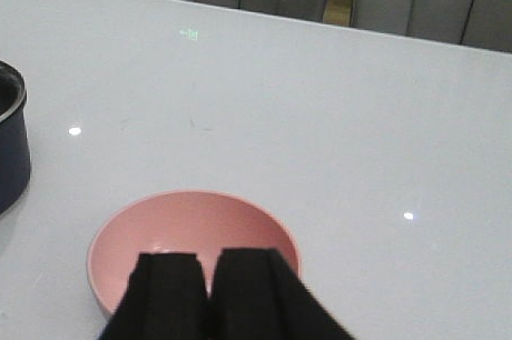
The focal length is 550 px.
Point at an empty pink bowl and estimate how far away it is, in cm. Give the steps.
Position in the image: (194, 245)
Edges: (87, 265), (279, 222)
Size in the image = √((279 − 87)² + (265 − 222)²) = 197 px
Physical size ≈ 13.4 cm
Depth = focal length × physical size / size in the image = 550 × 13.4 / 197 = 37.4 cm
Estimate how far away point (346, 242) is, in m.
0.446
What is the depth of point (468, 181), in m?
0.523
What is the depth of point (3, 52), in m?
0.757
